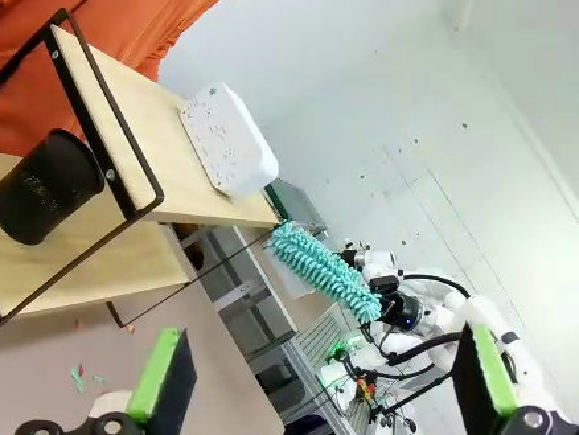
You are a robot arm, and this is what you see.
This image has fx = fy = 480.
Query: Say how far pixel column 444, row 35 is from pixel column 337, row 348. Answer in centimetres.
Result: Best guess: 246.4 centimetres.
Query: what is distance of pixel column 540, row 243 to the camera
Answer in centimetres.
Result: Depth: 314.4 centimetres.
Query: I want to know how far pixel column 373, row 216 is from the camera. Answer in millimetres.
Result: The camera is 3474 millimetres from pixel column 373, row 216.
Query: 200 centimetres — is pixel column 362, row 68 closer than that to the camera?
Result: no
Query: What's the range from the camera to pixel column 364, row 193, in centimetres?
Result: Its depth is about 350.1 centimetres.
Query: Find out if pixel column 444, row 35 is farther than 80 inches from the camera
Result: yes
